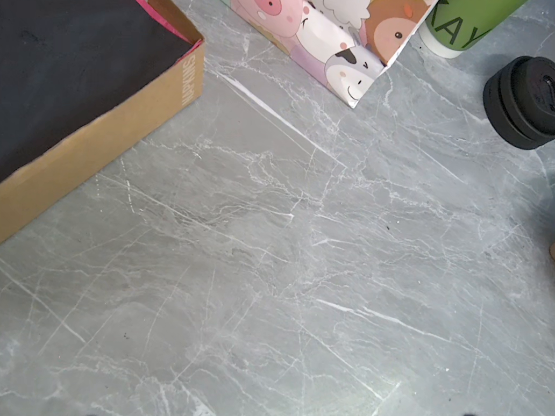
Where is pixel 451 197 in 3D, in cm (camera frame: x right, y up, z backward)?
(16.8, 0.9, -34.7)

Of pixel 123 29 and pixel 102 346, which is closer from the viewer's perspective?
pixel 102 346

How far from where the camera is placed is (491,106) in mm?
387

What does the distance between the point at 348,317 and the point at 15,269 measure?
234 millimetres

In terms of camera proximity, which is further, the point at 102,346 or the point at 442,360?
the point at 442,360

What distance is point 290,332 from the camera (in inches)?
10.51

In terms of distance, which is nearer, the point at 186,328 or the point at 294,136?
the point at 186,328

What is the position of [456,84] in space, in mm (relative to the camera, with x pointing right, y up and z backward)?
(193, 124, -395)

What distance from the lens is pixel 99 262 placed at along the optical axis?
247mm

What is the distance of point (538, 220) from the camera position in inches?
14.53

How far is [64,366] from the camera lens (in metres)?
0.224

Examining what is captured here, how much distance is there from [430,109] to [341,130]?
0.109 m

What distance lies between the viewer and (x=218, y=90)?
314 mm

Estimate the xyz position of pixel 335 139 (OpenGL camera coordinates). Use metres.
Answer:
(0.053, 0.057, -0.331)

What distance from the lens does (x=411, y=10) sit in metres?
0.246

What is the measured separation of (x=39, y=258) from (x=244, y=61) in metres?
0.219

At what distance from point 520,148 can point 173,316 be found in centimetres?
38.7

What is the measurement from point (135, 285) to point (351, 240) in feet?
0.564

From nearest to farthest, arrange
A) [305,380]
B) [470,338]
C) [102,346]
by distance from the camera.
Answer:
[102,346]
[305,380]
[470,338]

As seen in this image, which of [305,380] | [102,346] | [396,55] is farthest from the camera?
[396,55]

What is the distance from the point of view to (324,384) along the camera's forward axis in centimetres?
26.2

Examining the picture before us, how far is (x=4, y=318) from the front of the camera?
22.4 centimetres

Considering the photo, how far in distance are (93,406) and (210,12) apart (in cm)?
30.8
